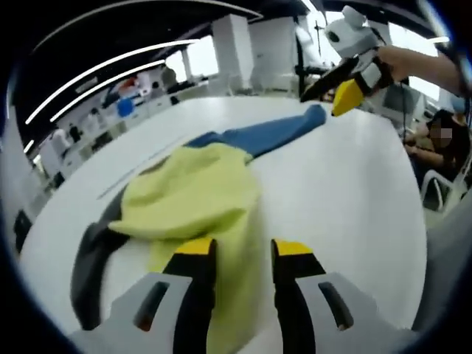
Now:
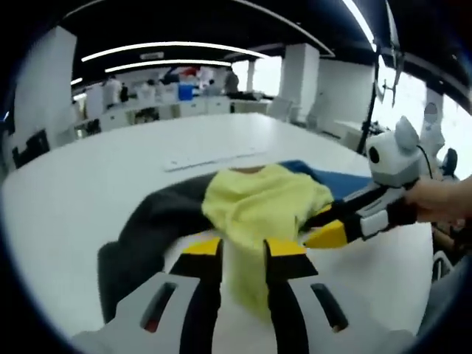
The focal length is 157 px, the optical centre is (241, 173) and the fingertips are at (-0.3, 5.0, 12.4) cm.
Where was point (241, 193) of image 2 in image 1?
[147, 195]
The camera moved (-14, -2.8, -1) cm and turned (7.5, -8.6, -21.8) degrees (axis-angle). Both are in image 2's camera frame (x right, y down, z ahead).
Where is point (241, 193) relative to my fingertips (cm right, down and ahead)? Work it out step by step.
Match in image 1: (147, 195)
Lens distortion: too large to triangulate
Depth by eye ≈ 24.5 cm
Right of the camera = (x − centre x) × depth ÷ focal length = (241 − 241) × 24.5 ÷ 157 = 0.0 cm
Down from the camera = (y − centre y) × depth ÷ focal length = (193 − 173) × 24.5 ÷ 157 = 3.1 cm
Offset = (right, down, depth) − fingertips = (0.0, 3.1, 24.5) − (-0.3, 5.0, 12.4) = (0.3, -1.9, 12.1) cm
Is that point where the fingertips would close? no
